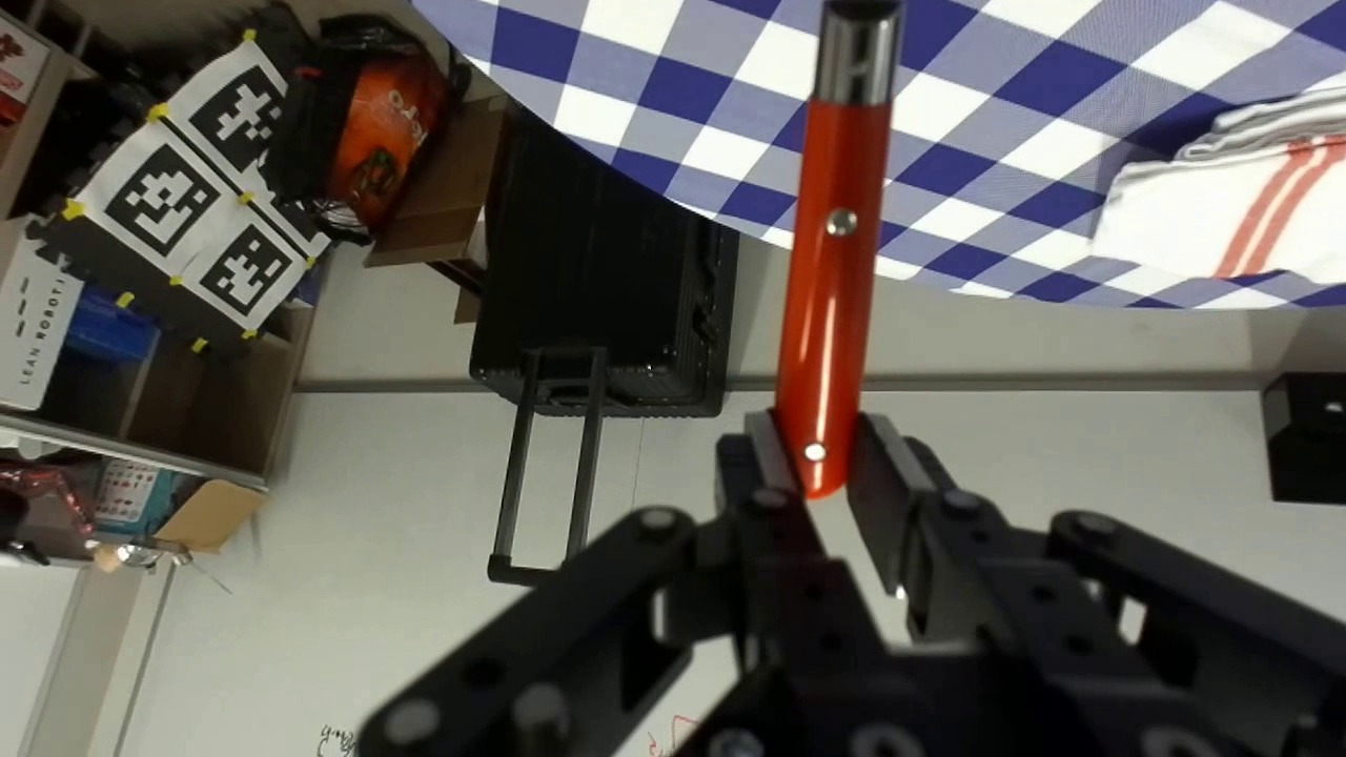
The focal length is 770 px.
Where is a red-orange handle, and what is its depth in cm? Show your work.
Location: (824, 334)
Opposite edges: (787, 293), (871, 302)
Apparent size = √((871 - 787)² + (302 - 293)²) = 84 px
Physical size ≈ 1.6 cm
Depth = focal length · physical size / apparent size = 770 · 1.6 / 84 = 14.7 cm
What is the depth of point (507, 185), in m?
1.37
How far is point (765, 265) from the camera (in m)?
1.45
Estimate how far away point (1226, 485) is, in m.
1.10
